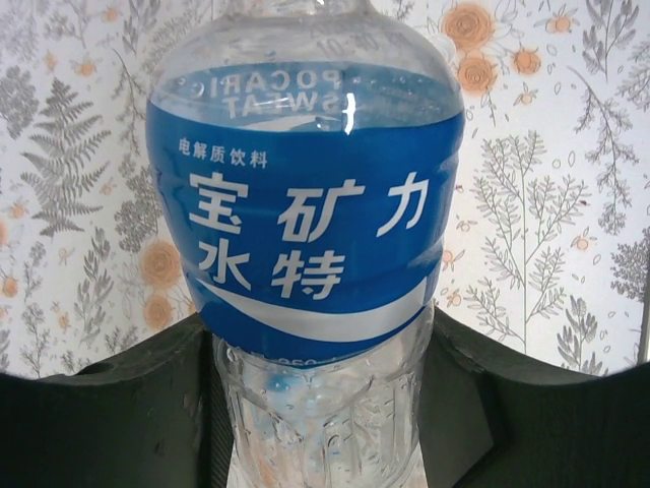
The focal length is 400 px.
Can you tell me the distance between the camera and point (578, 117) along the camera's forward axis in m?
0.298

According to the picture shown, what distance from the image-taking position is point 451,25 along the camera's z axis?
1.058 feet

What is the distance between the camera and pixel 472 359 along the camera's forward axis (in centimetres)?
8.1

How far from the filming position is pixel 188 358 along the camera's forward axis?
87 mm

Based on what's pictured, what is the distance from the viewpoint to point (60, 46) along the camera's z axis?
1.300ft

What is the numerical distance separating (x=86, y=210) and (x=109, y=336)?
119 millimetres

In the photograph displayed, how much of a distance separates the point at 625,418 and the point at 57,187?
452 mm

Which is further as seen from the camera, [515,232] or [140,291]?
[140,291]

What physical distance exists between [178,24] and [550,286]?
0.395 m

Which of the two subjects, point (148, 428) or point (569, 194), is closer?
point (148, 428)

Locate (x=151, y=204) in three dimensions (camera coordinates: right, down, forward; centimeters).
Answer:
(-15.4, -3.6, 36.0)

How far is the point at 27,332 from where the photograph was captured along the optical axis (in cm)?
37.4

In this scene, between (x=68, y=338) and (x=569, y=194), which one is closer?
(x=569, y=194)

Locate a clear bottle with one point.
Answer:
[305, 204]

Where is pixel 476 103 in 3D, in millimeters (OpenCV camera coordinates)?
(123, -112, 313)

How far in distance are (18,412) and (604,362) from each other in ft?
1.120

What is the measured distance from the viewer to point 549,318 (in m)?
0.290

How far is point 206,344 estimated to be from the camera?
0.100 m
